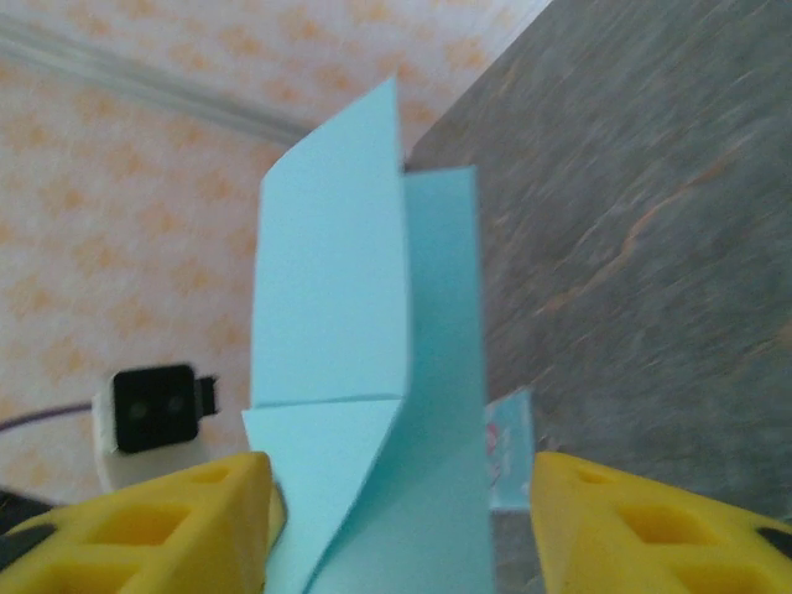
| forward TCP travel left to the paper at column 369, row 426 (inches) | 2 |
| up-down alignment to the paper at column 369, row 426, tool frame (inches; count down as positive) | 1 |
